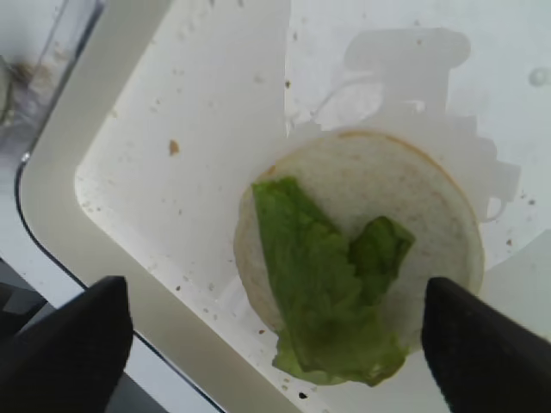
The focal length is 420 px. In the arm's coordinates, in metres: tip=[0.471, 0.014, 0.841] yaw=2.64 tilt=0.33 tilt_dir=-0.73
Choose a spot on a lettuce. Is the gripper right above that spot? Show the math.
Lettuce: at (318, 285)
Spot straight below the gripper: (297, 274)
Offset right in the picture ≈ 0.007 m
Offset up in the picture ≈ -0.003 m
Picture right, in the arm's axes = (cos(yaw), sin(yaw)) = (cos(2.64), sin(2.64)) = (-0.877, 0.481)
Picture up, in the arm's axes = (-sin(yaw), cos(yaw)) = (-0.481, -0.877)
Move = offset right · picture right + offset up · picture up = 0.007 · (-0.877, 0.481) + (-0.003) · (-0.481, -0.877) = (-0.005, 0.006) m
Goal = tip + move = (0.471, 0.014) + (-0.005, 0.006) = (0.466, 0.020) m
Distance to move = √((-0.005)² + 0.006²) = 0.008 m
Lined up (within 0.02 m)? 0.008 < 0.02, so yes
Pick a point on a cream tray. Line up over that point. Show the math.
Cream tray: at (172, 214)
Spot straight below the gripper: (297, 274)
Offset right in the picture ≈ -0.070 m
Offset up in the picture ≈ -0.001 m
Picture right, in the arm's axes = (cos(yaw), sin(yaw)) = (cos(2.64), sin(2.64)) = (-0.877, 0.481)
Picture up, in the arm's axes = (-sin(yaw), cos(yaw)) = (-0.481, -0.877)
Move = offset right · picture right + offset up · picture up = -0.070 · (-0.877, 0.481) + (-0.001) · (-0.481, -0.877) = (0.062, -0.033) m
Goal = tip + move = (0.471, 0.014) + (0.062, -0.033) = (0.533, -0.019) m
Distance to move = √(0.062² + (-0.033)²) = 0.070 m
Lined up already (within 0.02 m)? 0.070 ≥ 0.02, so no
